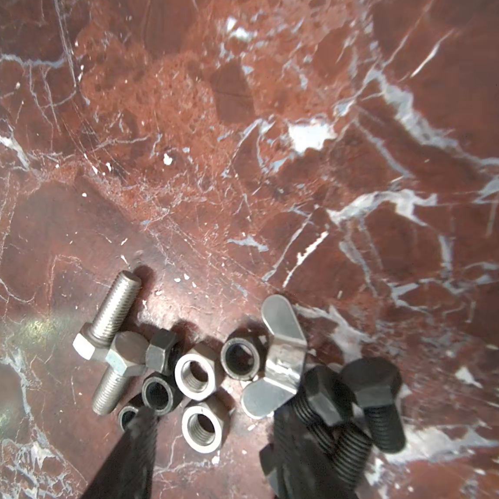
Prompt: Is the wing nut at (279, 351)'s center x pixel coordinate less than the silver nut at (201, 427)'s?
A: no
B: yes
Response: A

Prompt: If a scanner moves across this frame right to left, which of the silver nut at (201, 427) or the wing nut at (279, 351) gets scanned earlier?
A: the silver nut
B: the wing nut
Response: B

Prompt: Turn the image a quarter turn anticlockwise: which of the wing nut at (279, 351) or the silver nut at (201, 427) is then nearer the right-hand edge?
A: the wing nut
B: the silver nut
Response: B

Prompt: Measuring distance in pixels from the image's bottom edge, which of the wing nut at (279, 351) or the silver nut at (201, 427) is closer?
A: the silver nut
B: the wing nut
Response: A

